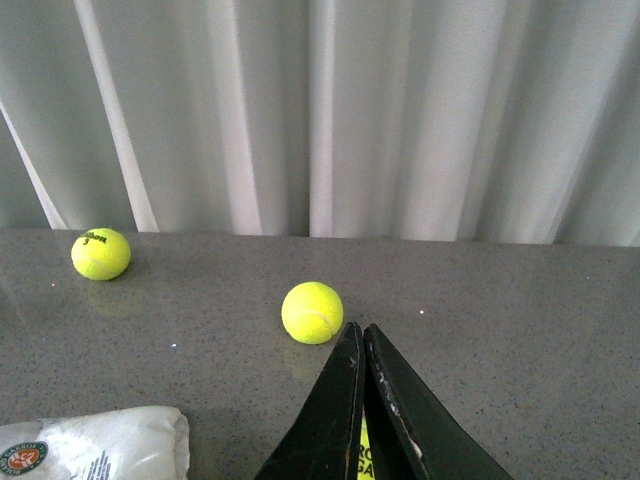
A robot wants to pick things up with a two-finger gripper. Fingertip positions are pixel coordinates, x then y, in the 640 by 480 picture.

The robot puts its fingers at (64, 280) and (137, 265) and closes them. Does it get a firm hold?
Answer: No

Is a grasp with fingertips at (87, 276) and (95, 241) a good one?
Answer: Yes

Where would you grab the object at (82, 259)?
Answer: [[66, 259], [134, 245]]

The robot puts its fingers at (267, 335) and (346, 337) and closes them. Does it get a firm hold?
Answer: No

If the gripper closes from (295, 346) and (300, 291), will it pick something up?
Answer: Yes

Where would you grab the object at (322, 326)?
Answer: [[275, 315], [349, 316]]

